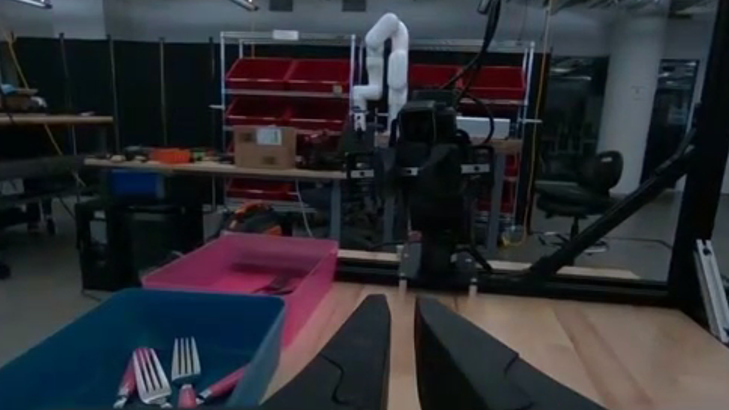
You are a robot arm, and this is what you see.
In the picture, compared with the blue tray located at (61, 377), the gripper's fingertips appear higher.
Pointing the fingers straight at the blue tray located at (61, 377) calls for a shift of 0.28 m left and 0.20 m down.
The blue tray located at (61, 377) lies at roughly 0.42 m from the camera.
